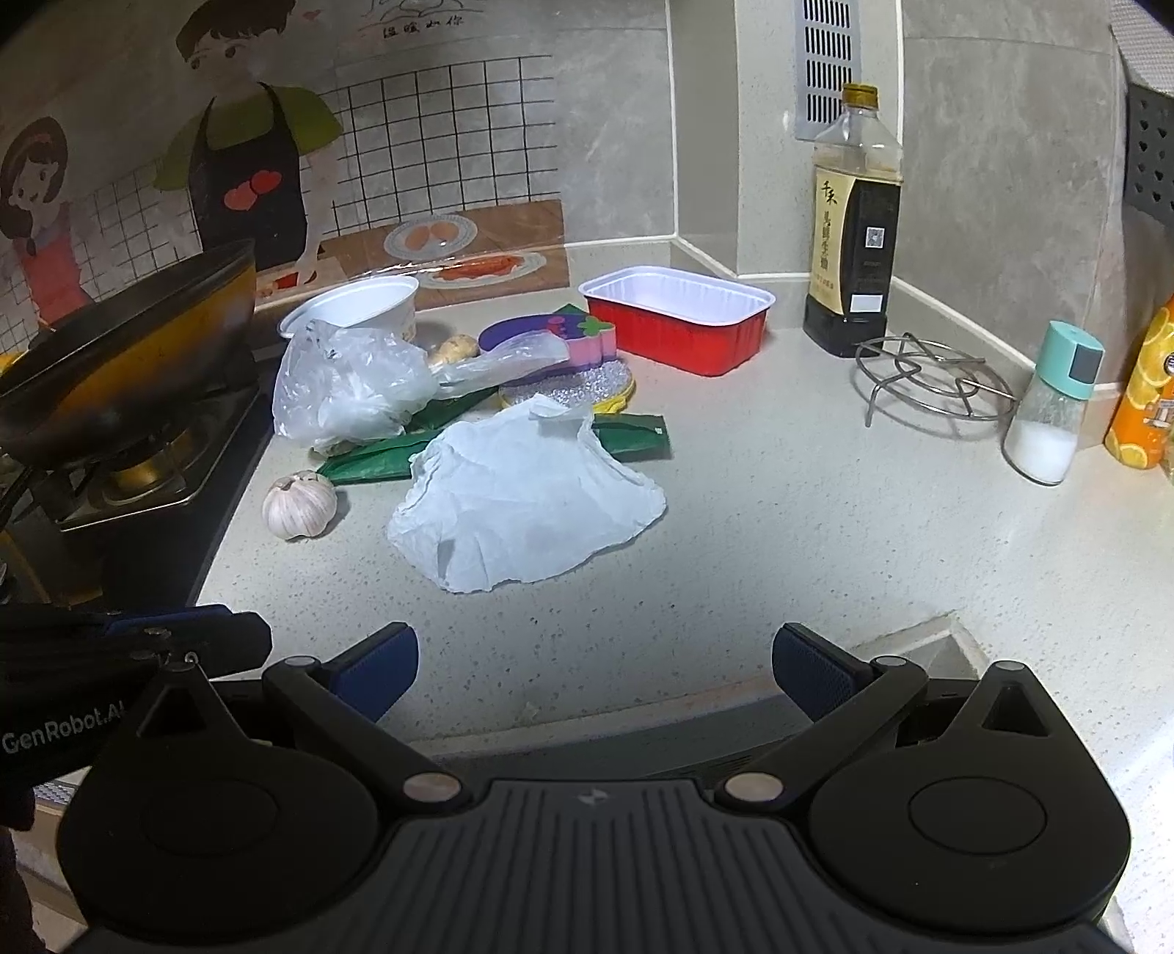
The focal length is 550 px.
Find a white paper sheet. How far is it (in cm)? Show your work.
Position in the image: (520, 498)
Endpoints: (399, 552), (606, 451)
Span in pixels = √((606 − 399)² + (552 − 451)²) = 230 px
Real span ≈ 13.7 cm
Depth = focal length × real span / span in pixels = 550 × 13.7 / 230 = 32.8 cm
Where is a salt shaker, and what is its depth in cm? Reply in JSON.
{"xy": [1052, 403], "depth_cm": 28.4}
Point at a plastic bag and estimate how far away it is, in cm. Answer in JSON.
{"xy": [345, 386], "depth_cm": 34.6}
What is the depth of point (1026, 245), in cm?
31.7
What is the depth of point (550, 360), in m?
0.375
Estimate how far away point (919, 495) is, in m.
0.315
